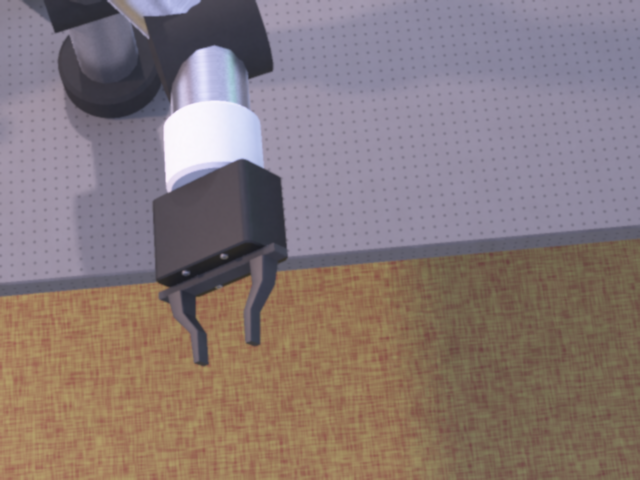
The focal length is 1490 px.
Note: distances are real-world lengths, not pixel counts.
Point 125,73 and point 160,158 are 0.08 meters apart.
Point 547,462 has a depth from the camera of 2.07 meters.
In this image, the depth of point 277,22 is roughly 1.41 meters.
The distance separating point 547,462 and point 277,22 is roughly 0.91 meters.
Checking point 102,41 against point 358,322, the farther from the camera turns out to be point 358,322.
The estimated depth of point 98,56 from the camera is 1.30 meters.
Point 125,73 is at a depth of 1.35 meters.
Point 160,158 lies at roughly 1.36 meters from the camera.
